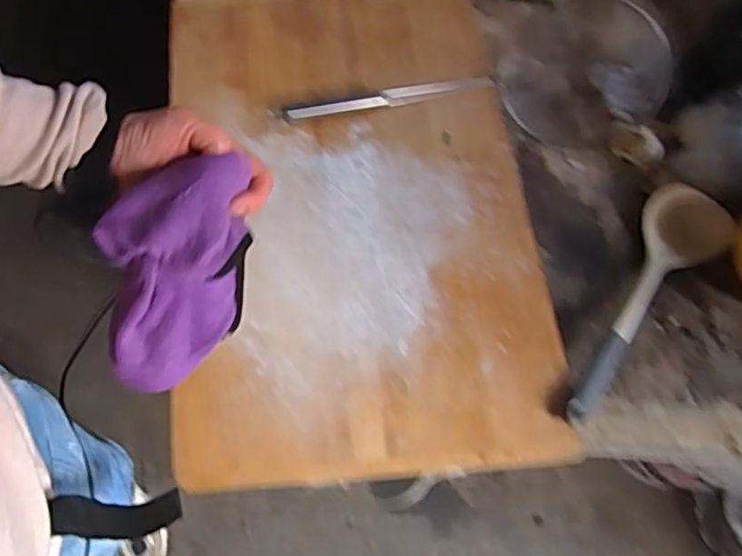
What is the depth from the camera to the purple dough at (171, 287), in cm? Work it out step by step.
Edge pixels: (173, 160), (173, 388)
Real size across the line of sight: about 15.9 cm
Size in the image = 388 - 160 = 228 px
Focal length: about 630 px
Depth = focal length * real size / size in the image = 630 * 15.9 / 228 = 43.9 cm
